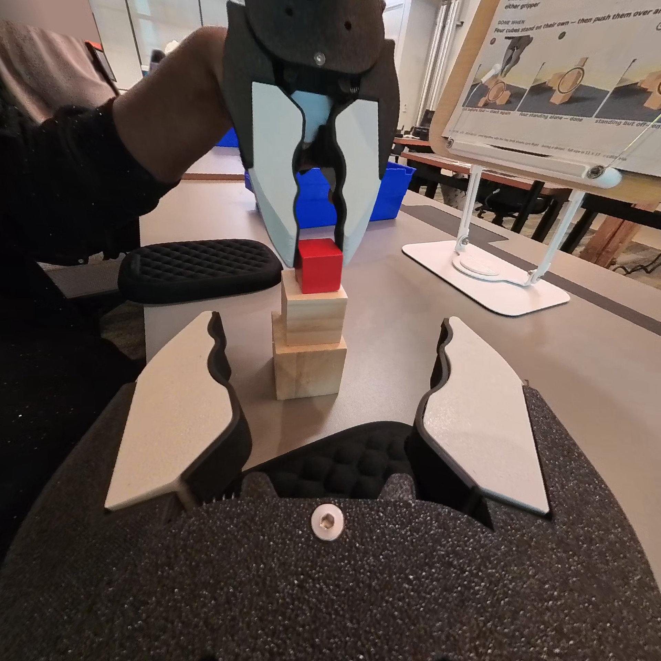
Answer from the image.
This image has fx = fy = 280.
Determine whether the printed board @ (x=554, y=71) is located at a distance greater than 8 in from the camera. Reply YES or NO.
YES
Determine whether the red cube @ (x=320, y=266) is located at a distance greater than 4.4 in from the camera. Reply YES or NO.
YES
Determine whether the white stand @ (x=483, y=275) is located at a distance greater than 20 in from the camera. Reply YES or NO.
NO
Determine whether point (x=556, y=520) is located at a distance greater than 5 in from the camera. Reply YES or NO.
NO
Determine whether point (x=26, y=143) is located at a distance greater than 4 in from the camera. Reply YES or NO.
YES
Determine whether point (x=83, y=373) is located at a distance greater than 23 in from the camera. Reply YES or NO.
NO
